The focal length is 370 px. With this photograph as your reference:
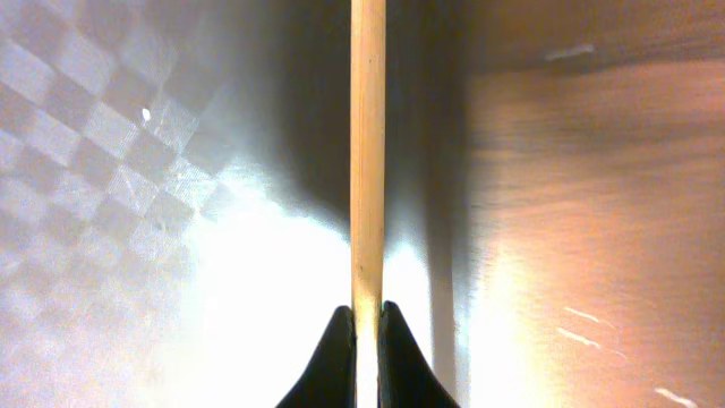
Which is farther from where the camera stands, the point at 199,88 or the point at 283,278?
the point at 283,278

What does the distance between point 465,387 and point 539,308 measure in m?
0.044

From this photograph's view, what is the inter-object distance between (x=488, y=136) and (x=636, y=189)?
0.163ft

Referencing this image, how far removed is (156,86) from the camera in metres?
0.104

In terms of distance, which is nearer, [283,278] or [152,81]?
[152,81]

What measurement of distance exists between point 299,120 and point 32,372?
5.94 inches

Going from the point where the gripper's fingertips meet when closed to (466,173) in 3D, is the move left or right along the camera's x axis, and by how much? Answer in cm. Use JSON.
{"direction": "right", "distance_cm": 3.3}

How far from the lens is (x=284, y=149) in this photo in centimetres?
10.9

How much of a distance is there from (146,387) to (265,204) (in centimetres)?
9.7

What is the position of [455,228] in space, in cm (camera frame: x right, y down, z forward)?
(3.1, 0.8, 11.9)

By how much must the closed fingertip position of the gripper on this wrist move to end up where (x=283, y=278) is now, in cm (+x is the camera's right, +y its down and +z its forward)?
(-2.5, -0.9, 3.1)

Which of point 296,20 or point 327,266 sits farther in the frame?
point 327,266

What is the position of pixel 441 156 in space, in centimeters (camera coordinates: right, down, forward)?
(2.5, -1.4, 11.0)

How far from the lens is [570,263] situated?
12.2 cm

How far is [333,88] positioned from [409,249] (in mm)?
56

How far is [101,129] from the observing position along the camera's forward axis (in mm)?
109

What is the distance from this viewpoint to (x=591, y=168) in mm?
110

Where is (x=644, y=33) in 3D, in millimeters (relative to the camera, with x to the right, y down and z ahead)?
(76, -45, 96)

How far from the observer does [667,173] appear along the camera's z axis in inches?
4.32

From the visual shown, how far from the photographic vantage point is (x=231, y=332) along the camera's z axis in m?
0.135

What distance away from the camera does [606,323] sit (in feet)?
0.427

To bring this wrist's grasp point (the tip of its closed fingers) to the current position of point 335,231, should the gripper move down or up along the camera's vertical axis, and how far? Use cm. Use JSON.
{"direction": "up", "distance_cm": 2.5}

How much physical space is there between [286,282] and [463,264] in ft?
0.199

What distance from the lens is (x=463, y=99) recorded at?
10.4 cm

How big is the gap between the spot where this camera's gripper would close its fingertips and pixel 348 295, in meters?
0.033
